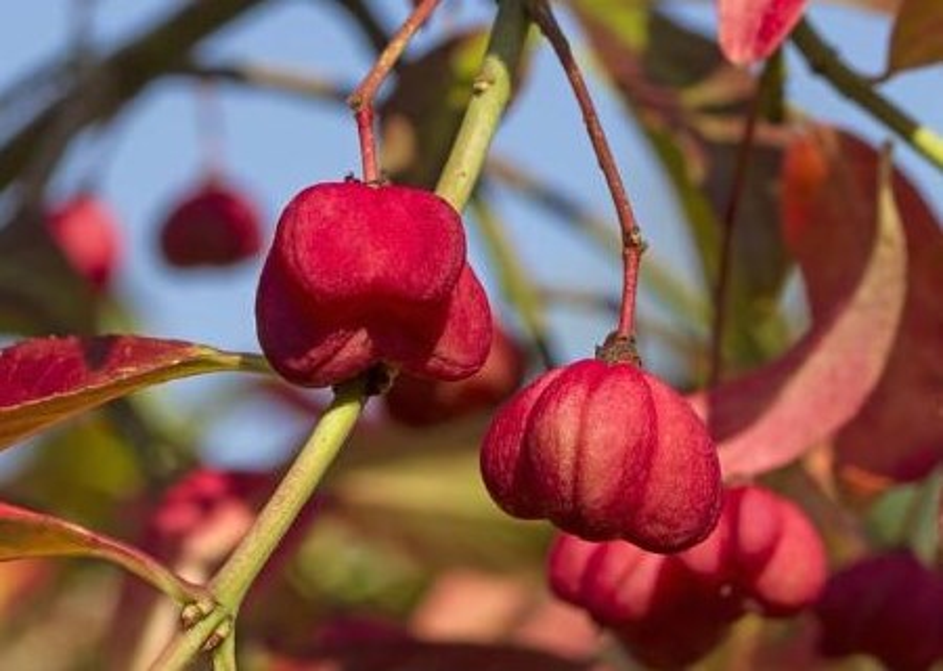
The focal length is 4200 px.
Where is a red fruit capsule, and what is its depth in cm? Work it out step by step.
Pixel: (369, 288)
Opposite edges: (262, 273), (487, 302)
Size in the image = √((487 - 262)² + (302 - 273)²) = 227 px
Physical size ≈ 1.3 cm
Distance from the camera = focal length · physical size / size in the image = 4200 · 1.3 / 227 = 24.1 cm
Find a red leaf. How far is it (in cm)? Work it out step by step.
Pixel: (816, 368)
Opposite edges: (726, 477), (904, 246)
Size in the image = √((904 - 726)² + (477 - 246)²) = 292 px
Physical size ≈ 1.9 cm
Distance from the camera = focal length · physical size / size in the image = 4200 · 1.9 / 292 = 27.3 cm
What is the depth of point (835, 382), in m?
0.28
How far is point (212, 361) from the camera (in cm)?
24.8
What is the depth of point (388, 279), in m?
0.23
